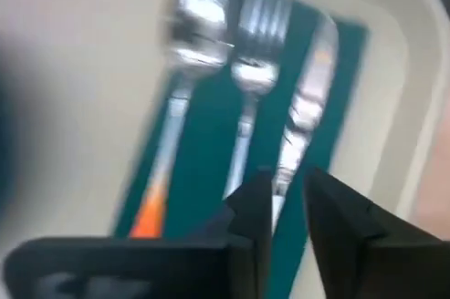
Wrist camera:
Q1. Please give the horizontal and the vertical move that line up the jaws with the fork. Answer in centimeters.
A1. 0.5 cm to the left; 6.1 cm up.

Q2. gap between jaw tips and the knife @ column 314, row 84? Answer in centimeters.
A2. 8.7 cm.

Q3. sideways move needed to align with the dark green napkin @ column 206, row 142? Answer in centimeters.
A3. 3.9 cm to the left.

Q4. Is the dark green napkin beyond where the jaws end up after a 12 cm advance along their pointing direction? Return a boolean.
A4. False

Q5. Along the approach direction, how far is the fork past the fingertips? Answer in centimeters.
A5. 9.6 cm.

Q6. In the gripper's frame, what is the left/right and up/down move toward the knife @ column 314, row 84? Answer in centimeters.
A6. 2.4 cm to the right; 2.1 cm up.

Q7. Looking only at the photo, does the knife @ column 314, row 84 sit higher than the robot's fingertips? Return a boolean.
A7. True.

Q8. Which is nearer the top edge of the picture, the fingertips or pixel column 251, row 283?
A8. The fingertips.

